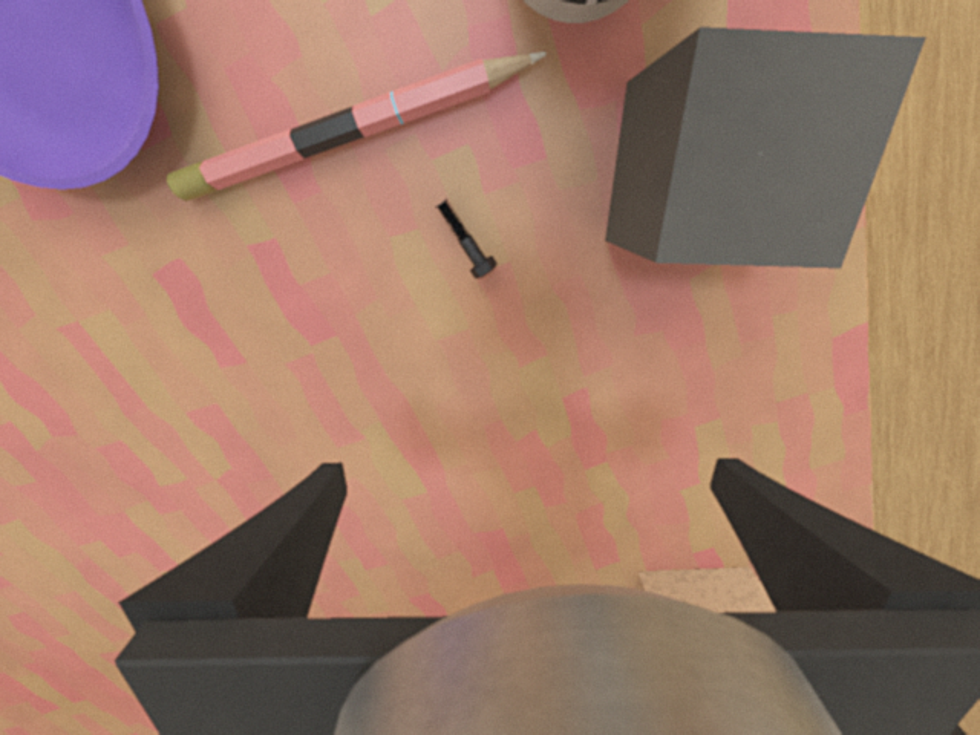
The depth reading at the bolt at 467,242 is 0.154 m.
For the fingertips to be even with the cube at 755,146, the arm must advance 0.036 m.
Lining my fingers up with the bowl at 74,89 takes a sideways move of 0.147 m to the left.
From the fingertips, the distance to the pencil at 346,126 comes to 0.127 m.
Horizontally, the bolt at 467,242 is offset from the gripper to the left.
